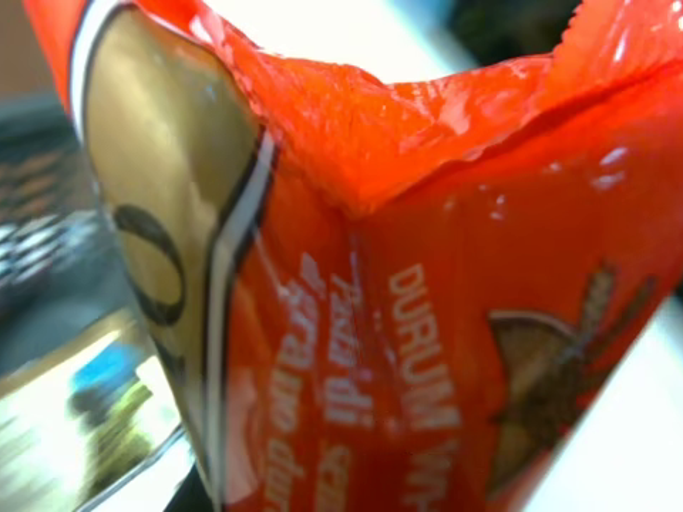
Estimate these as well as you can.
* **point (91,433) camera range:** 46.2 centimetres.
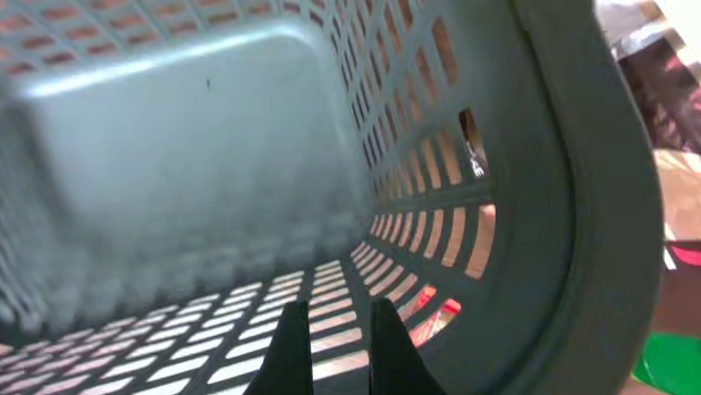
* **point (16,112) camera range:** 33.4 centimetres.
